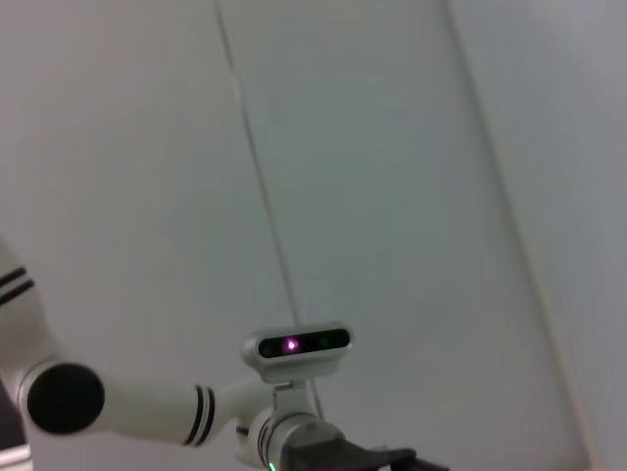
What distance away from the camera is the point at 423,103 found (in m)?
1.003

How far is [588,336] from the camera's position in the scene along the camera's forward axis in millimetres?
860

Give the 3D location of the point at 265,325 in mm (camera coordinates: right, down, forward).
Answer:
(-79, 126, 849)

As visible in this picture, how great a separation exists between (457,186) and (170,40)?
50.9 cm

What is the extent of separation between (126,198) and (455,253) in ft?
1.681

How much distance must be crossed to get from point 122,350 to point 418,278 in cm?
44.8

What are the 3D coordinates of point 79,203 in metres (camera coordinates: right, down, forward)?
(-0.333, -0.047, 0.827)

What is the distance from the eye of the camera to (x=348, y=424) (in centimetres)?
86.4

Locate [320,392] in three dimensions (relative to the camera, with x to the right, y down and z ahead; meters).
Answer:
(0.001, 0.225, 0.861)

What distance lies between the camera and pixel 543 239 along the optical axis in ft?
3.032

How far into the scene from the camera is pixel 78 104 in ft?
2.826

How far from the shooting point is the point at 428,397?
0.900 m

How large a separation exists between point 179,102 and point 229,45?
0.122m

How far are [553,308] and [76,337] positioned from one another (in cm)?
69.5

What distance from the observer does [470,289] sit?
0.955 m

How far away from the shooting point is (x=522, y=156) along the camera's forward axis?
935mm

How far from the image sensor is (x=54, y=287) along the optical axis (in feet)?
2.595

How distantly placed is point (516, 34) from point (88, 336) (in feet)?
2.447
